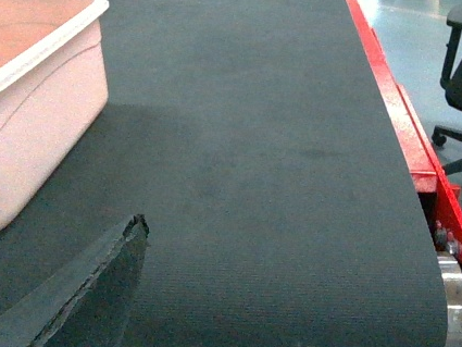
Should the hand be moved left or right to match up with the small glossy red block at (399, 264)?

no small glossy red block visible

